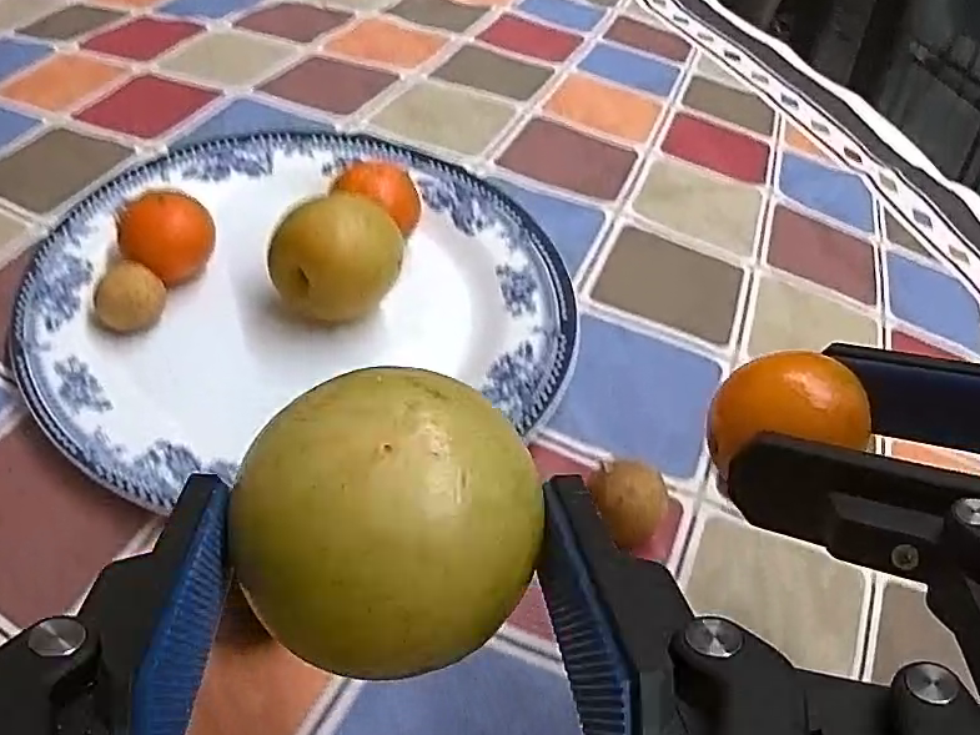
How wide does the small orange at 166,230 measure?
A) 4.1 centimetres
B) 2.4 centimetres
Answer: A
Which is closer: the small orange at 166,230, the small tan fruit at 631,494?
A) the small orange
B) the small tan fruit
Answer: B
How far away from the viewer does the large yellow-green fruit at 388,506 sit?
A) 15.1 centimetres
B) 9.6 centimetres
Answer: B
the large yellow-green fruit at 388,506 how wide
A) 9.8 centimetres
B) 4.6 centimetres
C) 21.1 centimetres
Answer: B
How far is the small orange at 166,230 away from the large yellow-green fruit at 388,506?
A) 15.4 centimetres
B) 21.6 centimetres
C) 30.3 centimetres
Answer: B
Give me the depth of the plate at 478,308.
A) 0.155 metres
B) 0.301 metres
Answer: B
